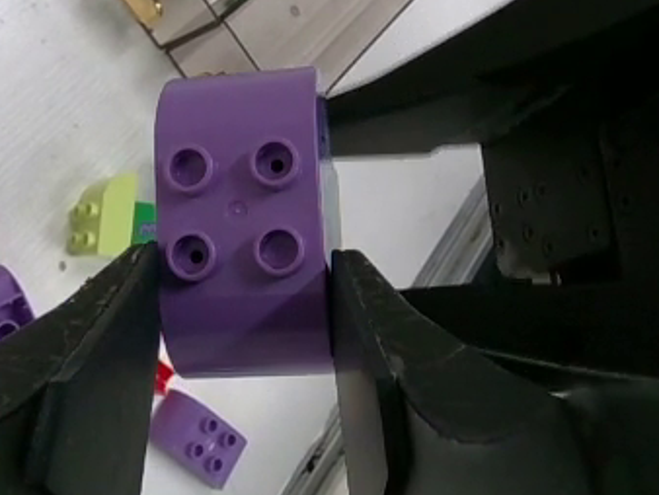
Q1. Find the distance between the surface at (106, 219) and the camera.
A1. 0.399 m

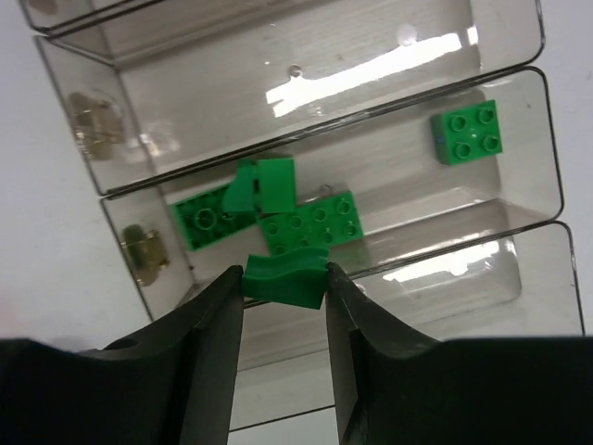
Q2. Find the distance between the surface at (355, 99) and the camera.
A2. 0.232 m

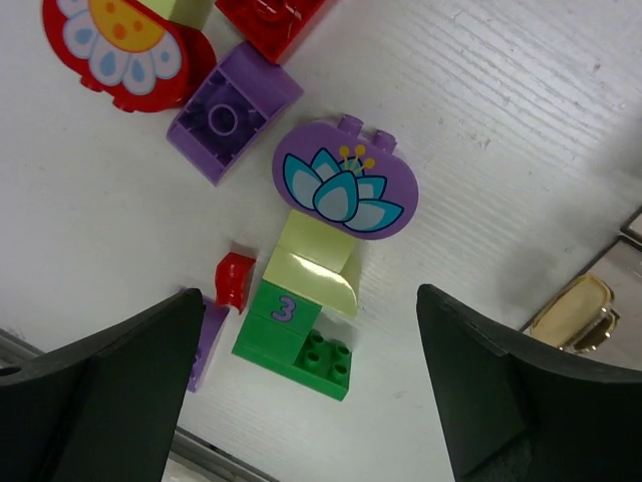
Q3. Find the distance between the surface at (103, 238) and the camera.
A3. 0.226 m

